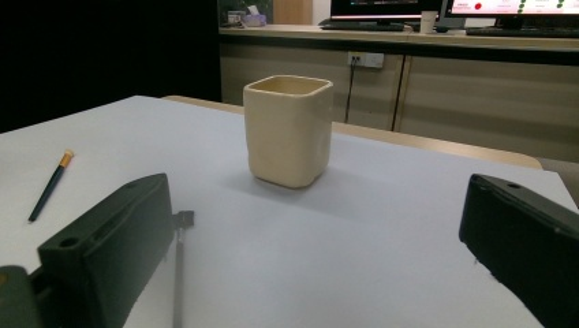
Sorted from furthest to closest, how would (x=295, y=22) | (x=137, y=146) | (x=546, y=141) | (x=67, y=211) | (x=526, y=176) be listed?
(x=295, y=22) > (x=546, y=141) > (x=137, y=146) > (x=526, y=176) > (x=67, y=211)

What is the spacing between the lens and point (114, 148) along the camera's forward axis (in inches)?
17.43

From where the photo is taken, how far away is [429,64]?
134.9 cm

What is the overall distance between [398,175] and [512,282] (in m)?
0.308

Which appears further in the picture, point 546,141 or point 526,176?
point 546,141

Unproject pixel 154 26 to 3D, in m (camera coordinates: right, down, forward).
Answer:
(-0.524, -0.533, 1.152)

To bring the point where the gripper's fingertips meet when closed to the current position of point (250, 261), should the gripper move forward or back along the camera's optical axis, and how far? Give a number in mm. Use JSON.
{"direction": "forward", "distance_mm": 133}

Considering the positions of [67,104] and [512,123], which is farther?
[512,123]

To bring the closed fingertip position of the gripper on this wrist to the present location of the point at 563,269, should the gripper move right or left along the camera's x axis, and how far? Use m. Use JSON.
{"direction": "right", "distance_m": 0.047}

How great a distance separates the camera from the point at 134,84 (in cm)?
112.0

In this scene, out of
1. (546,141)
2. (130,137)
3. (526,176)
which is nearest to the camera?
(526,176)

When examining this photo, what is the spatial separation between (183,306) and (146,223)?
167 millimetres

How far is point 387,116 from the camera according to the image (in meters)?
1.523

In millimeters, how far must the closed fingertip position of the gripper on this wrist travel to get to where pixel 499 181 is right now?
58

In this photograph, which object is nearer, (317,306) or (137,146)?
(317,306)

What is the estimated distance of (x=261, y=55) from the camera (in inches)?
65.46

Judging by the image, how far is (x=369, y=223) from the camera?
28.8 centimetres

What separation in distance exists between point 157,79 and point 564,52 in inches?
54.33

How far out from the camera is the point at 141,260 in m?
0.069

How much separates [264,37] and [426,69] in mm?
758

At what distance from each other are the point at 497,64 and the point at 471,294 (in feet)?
4.464

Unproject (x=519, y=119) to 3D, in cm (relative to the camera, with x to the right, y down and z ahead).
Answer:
(100.4, -18.8, 127.8)

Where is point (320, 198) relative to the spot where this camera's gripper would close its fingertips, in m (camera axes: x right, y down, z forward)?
(0.026, 0.033, 0.214)

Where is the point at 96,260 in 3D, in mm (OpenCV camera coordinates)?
(-35, 18, 53)

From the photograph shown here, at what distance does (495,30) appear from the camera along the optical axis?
4.392 ft

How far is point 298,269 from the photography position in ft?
0.780

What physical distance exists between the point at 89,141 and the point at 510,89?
4.947ft
